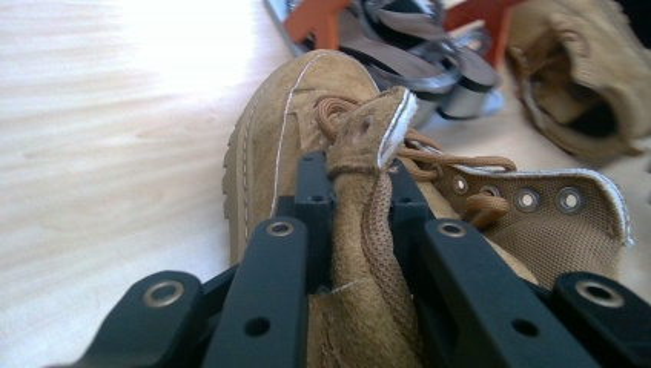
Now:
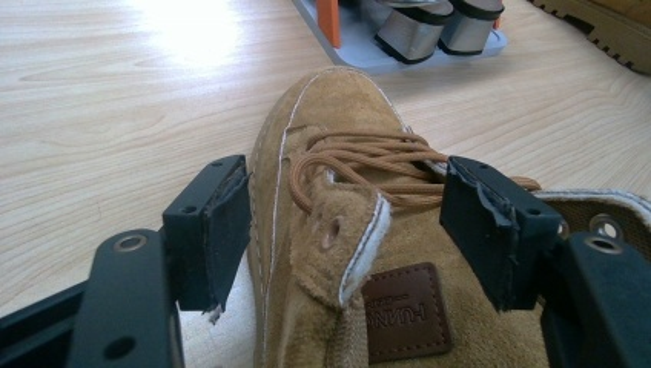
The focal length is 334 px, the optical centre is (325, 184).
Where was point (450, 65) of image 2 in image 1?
[447, 127]
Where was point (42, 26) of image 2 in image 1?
[47, 96]
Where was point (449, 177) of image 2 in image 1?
on the gripper
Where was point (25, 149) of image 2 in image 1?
[28, 235]
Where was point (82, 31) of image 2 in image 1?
[86, 99]
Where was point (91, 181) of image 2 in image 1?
[91, 269]
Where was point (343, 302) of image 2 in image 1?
on the gripper
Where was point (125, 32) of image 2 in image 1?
[128, 100]
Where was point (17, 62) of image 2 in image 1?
[22, 137]
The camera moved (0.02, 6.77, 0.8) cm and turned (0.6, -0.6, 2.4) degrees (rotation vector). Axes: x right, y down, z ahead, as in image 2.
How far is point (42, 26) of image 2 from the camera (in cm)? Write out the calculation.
Match in image 1: (47, 96)
Lens distortion: small
With the camera's turn undone = (47, 96) rotated by (-0.6, 0.6, -2.4) degrees = (50, 112)
Shift in y = 112 - 26 = 86 px
Pixels from centre = 112 - 184 = -72 px
Depth = (focal length * move down - pixels from centre * move ahead) / shift = (334 * 6.77 - (-72) * 0.8) / 86 = (2261.18 - (-57.6)) / 86 = 2318.78 / 86 = 27.0 cm
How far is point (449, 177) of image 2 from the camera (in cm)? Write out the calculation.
Match in image 1: it moves with the camera, so can't triangulate
Estimated depth: about 10.2 cm
